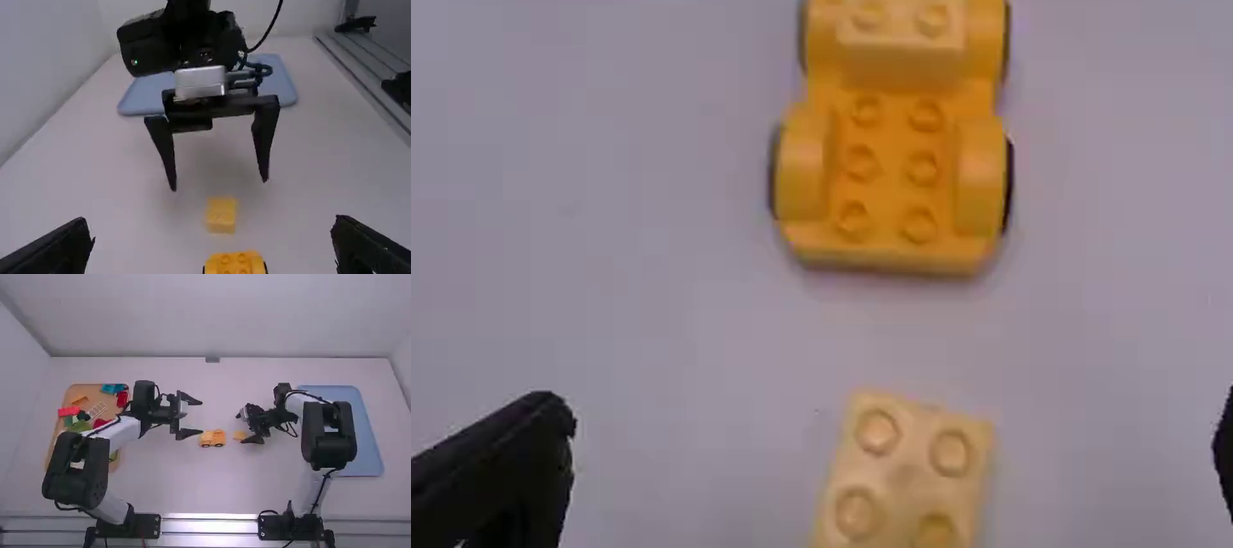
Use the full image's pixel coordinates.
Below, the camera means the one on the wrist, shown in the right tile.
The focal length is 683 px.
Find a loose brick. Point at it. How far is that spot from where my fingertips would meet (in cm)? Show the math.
Where the fingertips would meet: at (898, 429), depth ≈ 9.5 cm
Loose brick: at (900, 492), depth ≈ 14.0 cm
Forward = object depth − fingertip depth = 14.0 − 9.5 = 4.5 cm
Right of the fingertips ≈ 0.1 cm
Down from the fingertips ≈ 3.0 cm
Distance = √(forward² + right² + down²) = √(4.5² + 0.1² + 3.0²) = 5.4 cm
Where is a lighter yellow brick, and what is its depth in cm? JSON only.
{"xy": [904, 16], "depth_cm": 17.8}
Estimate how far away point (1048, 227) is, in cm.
19.0
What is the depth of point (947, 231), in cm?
16.9
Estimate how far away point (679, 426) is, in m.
0.16
